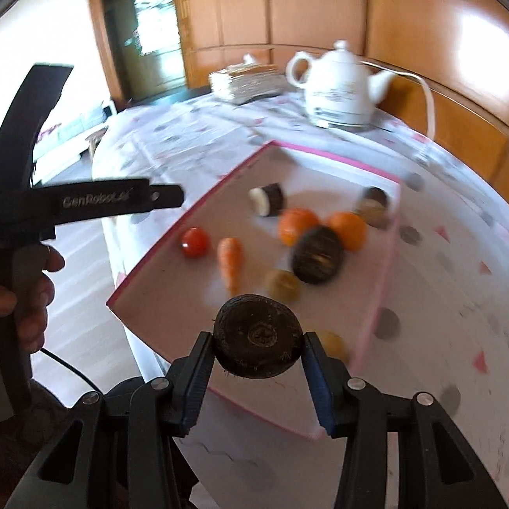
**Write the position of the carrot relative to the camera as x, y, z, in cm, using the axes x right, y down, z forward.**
(-2.1, -1.1, 19.8)

